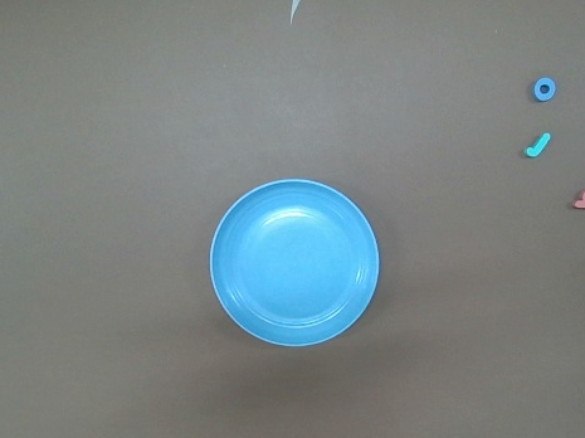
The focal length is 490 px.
(1) Would you mind estimating how wide the blue plate is? [centimetres] Leave out the unit.
Solution: 20
(2) Need depth of the blue plate from the camera. [centimetres] Leave out the unit.
Solution: 59
